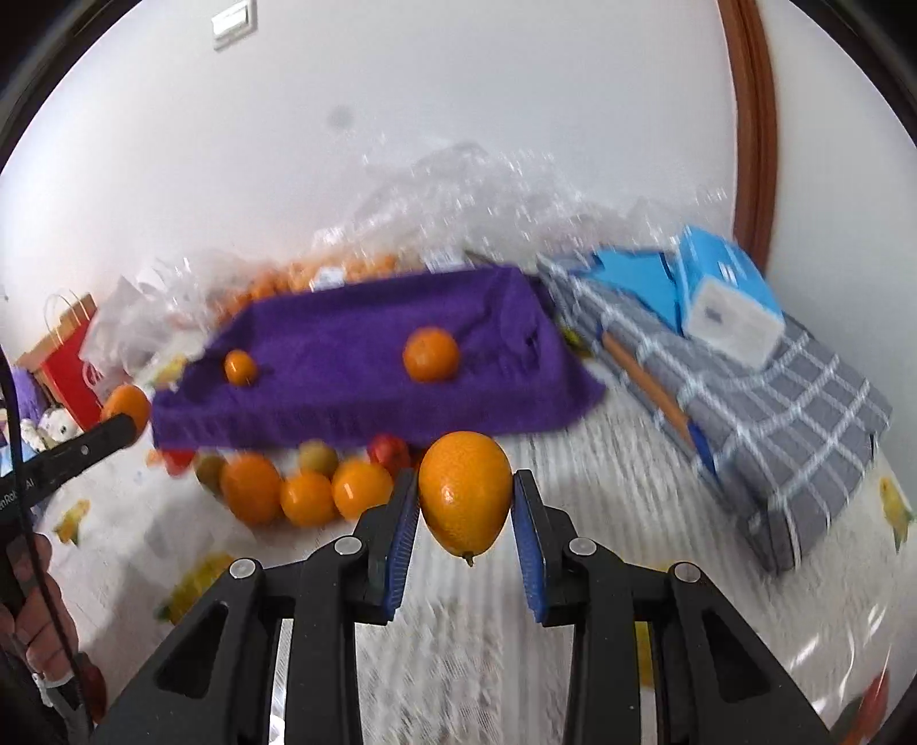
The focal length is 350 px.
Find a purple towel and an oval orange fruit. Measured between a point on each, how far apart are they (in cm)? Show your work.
Purple towel: at (326, 350), depth ~ 32.4 cm
Oval orange fruit: at (466, 474), depth ~ 10.2 cm
Difference across the image ~ 14.9 cm
Depth difference = 32.4 - 10.2 = 22.2 cm
Total distance = sqrt(difference across the image**2 + depth difference**2) = sqrt(14.9**2 + 22.2**2) = 26.7 cm
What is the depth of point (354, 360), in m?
0.303
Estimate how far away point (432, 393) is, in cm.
20.7
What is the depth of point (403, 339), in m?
0.321
